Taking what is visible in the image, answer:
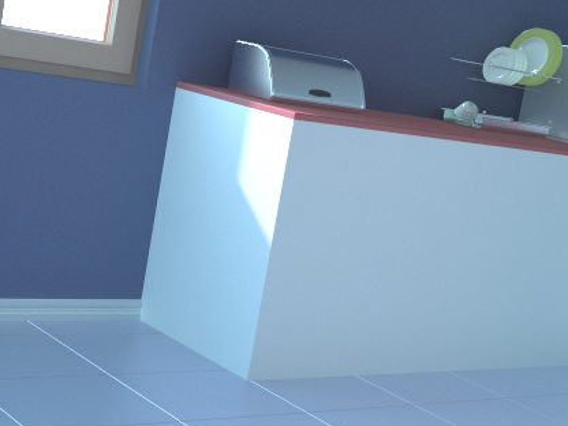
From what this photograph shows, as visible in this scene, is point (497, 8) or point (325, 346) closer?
point (325, 346)

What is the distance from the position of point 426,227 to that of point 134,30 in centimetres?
105

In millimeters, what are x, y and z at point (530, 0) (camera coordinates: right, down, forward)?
(933, -804, 4543)

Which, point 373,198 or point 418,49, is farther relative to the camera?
point 418,49

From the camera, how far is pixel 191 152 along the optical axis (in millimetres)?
3624

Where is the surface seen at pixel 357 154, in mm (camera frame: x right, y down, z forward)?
(206, -163, 3404)

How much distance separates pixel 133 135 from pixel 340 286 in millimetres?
777

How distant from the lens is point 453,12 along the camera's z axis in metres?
4.32

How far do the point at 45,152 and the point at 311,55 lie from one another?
33.6 inches

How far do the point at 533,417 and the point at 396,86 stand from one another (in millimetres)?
1330

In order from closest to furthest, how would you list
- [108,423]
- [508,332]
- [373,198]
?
[108,423] → [373,198] → [508,332]

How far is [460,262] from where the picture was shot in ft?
12.3

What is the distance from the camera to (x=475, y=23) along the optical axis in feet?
14.4

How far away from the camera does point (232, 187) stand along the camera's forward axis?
11.3ft

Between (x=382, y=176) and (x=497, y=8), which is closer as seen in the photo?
(x=382, y=176)

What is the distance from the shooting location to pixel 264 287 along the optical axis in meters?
3.31

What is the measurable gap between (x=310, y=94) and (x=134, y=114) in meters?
0.53

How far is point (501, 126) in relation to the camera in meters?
4.25

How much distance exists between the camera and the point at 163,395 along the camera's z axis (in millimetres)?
3096

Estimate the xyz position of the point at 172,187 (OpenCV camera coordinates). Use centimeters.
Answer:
(-34, -8, 370)

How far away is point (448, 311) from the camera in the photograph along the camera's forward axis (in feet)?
12.4

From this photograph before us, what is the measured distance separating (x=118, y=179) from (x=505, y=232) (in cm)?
123

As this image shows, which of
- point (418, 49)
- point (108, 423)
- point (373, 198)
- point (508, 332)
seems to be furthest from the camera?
point (418, 49)
